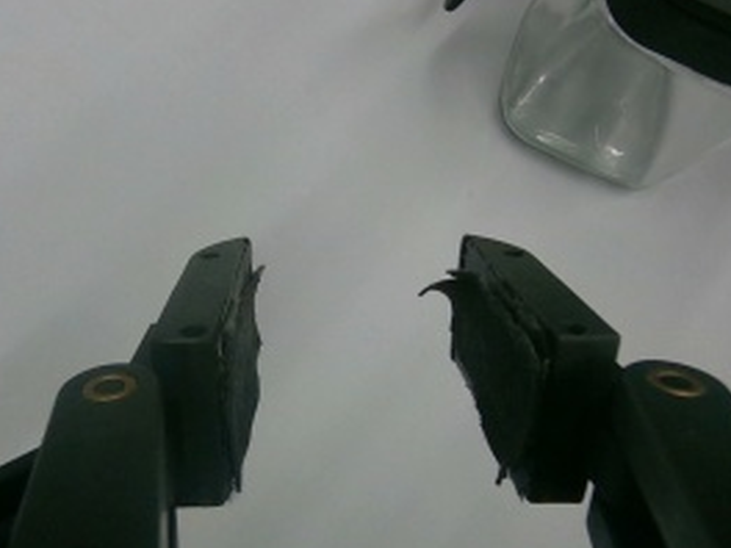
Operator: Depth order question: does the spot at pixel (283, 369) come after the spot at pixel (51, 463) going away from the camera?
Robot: Yep
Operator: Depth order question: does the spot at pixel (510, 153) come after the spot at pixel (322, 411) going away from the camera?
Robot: Yep
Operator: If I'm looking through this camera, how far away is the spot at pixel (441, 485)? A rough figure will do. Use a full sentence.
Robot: In camera coordinates, the spot at pixel (441, 485) has a depth of 198 mm.
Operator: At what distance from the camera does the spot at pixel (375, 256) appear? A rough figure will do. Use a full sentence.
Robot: The depth at the spot at pixel (375, 256) is 214 mm.
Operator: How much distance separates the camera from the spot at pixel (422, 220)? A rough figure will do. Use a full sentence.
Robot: Relative to the camera, the spot at pixel (422, 220) sits at a depth of 222 mm.
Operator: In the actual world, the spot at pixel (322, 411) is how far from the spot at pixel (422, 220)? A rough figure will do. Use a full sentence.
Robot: The 3D distance between the spot at pixel (322, 411) and the spot at pixel (422, 220) comes to 78 mm.
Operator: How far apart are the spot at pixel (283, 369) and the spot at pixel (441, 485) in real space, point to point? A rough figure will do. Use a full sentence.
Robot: The estimated distance from the spot at pixel (441, 485) to the spot at pixel (283, 369) is 65 mm.
